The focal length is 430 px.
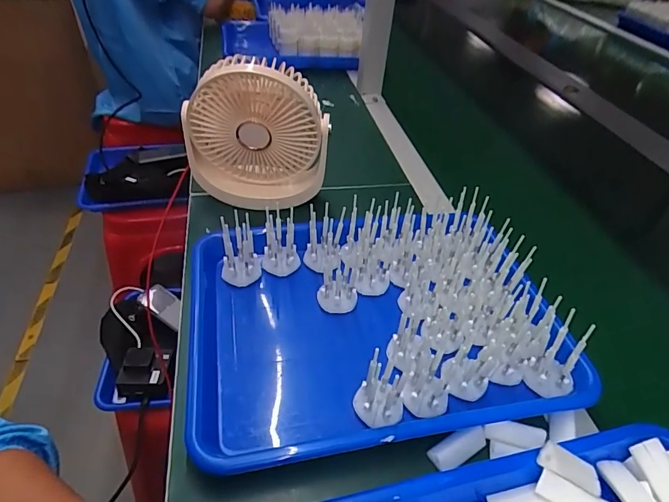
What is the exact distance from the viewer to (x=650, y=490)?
0.301 m

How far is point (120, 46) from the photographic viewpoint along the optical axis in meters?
0.999

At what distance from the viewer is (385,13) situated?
70.1cm

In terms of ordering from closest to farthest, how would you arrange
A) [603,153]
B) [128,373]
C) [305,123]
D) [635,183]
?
[305,123] → [128,373] → [635,183] → [603,153]

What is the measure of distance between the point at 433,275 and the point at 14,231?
1425mm

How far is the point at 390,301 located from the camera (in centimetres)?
43.8

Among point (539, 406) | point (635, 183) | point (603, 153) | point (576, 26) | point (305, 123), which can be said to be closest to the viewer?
point (539, 406)

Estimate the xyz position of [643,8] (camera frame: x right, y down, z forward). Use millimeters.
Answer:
(942, -737, 1312)

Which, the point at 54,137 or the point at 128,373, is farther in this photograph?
the point at 54,137

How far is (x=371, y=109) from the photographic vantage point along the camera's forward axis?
2.622 feet

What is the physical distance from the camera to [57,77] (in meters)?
1.263

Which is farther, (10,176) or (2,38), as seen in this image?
(10,176)

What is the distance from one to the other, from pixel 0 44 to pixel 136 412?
3.776 ft

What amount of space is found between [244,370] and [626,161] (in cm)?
139.2

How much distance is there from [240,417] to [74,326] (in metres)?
1.334

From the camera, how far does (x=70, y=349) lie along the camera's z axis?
139.5cm

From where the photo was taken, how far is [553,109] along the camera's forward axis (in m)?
1.700

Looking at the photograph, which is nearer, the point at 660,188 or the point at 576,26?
the point at 660,188

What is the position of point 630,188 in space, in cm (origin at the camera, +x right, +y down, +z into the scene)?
(91.0, -19.3, 132.6)

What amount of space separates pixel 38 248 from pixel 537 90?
187.3cm

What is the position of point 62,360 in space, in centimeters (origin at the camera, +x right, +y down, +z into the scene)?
(-87.2, 35.0, 138.0)

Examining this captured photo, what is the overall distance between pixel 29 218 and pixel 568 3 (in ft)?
6.684

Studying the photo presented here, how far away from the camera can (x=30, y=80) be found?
1.270m
